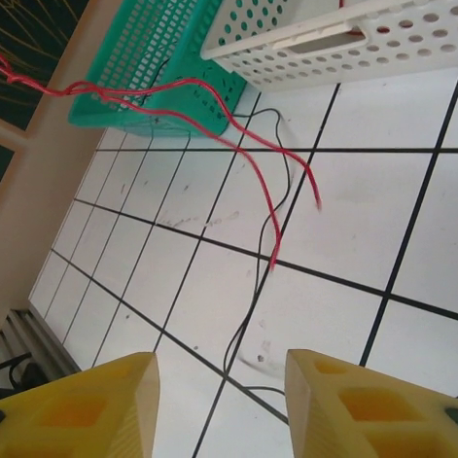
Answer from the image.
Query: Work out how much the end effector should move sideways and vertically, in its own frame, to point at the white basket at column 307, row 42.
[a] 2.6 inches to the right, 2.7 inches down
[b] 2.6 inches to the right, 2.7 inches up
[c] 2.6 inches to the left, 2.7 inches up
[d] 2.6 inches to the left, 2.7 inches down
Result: [b]
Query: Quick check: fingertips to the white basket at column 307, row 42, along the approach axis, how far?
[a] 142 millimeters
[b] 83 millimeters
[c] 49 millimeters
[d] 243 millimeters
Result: [d]
